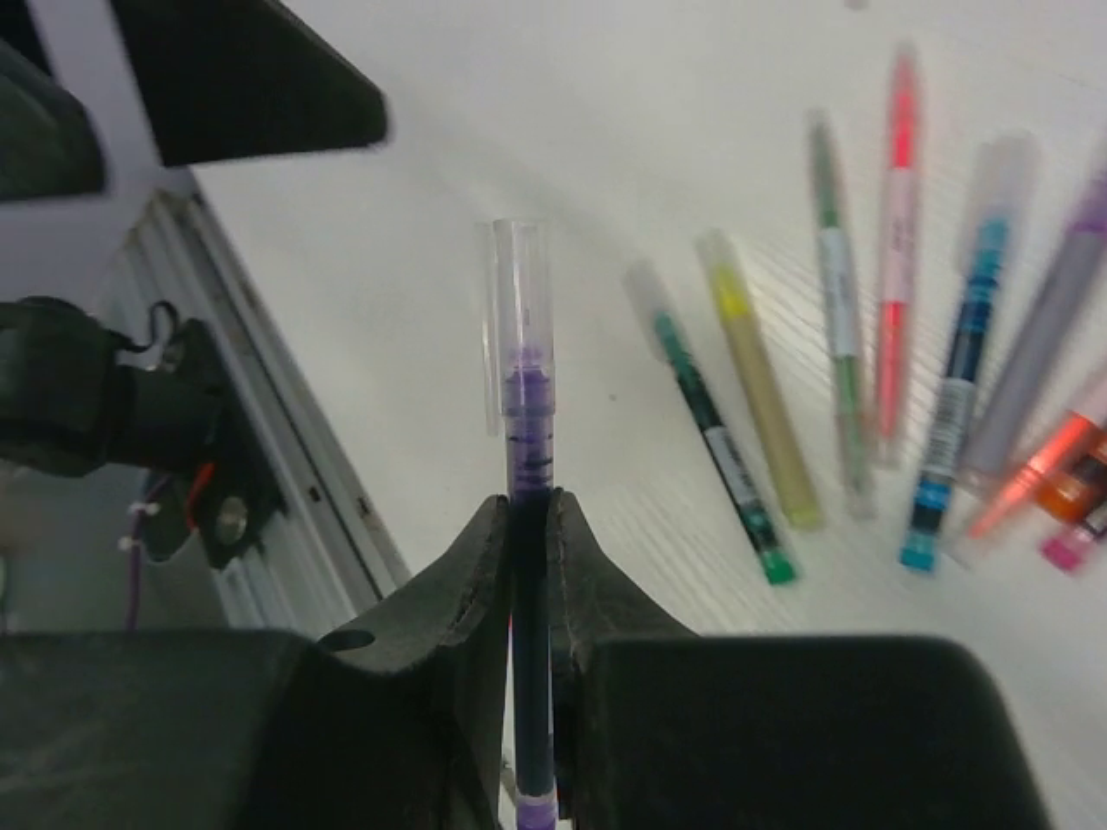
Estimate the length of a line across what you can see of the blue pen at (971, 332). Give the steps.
True size ≈ 14.3 cm
Endpoints: (923, 572), (1011, 138)
Size in the image = √((1011 − 923)² + (572 − 138)²) = 443 px
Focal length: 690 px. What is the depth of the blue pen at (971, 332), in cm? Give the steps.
Depth = focal length × true size / size in the image = 690 × 14.3 / 443 = 22.3 cm
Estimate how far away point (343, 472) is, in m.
0.381
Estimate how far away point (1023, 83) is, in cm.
22.0
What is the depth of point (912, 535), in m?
0.206
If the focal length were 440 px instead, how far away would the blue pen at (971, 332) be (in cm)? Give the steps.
Depth = focal length × true size / size in the image = 440 × 14.3 / 443 = 14.2 cm
